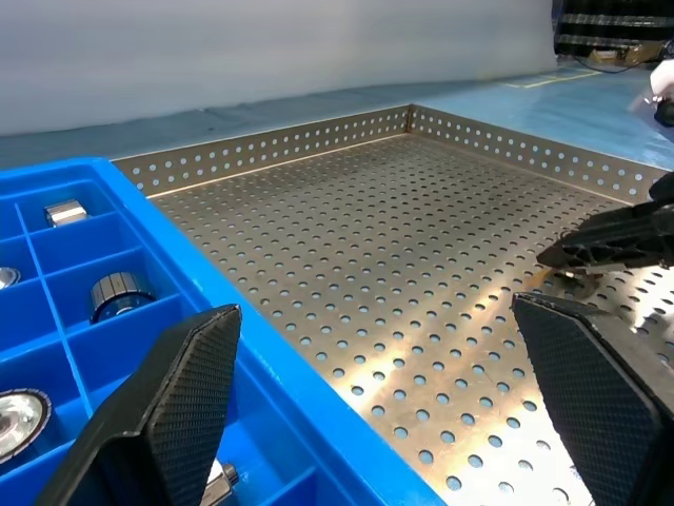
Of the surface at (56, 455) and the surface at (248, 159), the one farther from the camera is the surface at (248, 159).
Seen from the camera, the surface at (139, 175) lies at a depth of 15.1 inches.
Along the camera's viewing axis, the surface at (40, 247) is 9.2 inches out.
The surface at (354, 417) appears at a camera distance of 4.9 inches.
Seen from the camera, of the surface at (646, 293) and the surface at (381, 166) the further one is the surface at (381, 166).
